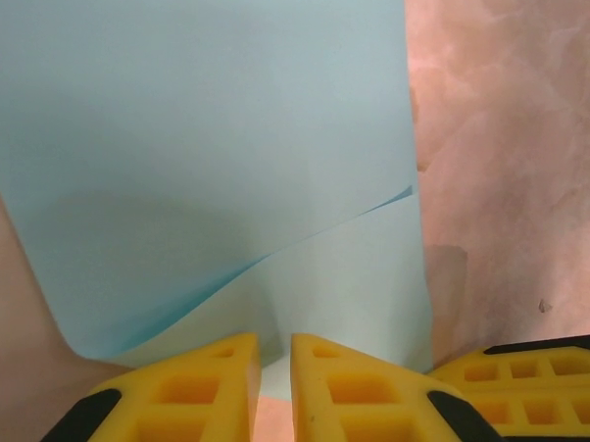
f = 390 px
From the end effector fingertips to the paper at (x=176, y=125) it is 2.3 inches.
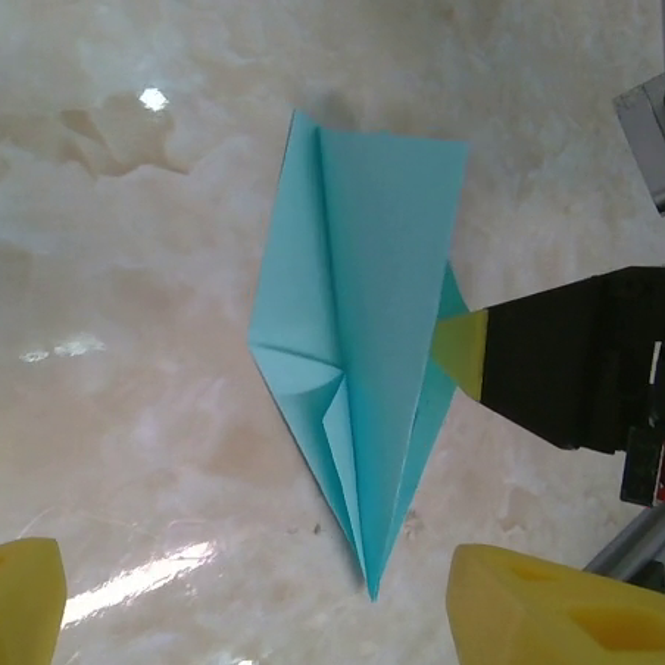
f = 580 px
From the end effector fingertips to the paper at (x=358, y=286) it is 6.2 inches.
